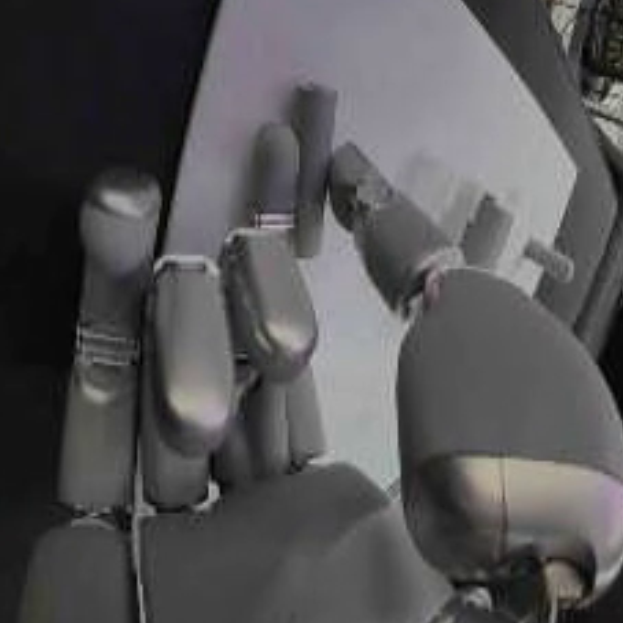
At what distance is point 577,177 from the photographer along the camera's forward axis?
0.33 metres

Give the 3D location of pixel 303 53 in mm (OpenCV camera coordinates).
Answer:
(-3, -71, 114)

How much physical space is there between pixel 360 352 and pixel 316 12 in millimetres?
143

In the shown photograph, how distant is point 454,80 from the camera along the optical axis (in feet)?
0.52

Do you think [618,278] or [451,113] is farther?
[618,278]

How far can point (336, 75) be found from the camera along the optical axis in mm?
125

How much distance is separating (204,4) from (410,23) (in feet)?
0.28

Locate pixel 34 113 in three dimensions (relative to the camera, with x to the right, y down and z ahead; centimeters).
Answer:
(-8.0, -4.2, 8.1)

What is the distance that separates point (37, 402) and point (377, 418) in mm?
203

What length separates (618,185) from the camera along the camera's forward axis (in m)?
0.76

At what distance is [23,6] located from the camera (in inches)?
2.64

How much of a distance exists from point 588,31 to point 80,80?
1338 mm

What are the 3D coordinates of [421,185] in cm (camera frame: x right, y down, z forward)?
(5.6, -5.0, 17.6)

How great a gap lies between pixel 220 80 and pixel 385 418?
212 mm

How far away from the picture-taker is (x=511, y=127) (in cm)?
20.4

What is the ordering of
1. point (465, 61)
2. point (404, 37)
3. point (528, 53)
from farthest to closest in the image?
point (528, 53)
point (465, 61)
point (404, 37)

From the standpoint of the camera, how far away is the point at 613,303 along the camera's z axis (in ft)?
3.71

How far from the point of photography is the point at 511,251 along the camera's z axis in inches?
10.51

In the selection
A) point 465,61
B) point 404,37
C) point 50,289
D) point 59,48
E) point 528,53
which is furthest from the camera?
point 528,53

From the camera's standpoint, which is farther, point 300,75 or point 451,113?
point 451,113

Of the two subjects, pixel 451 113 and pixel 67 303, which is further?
pixel 451 113

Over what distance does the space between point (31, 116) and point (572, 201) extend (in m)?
0.47

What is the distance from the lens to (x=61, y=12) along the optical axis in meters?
0.07
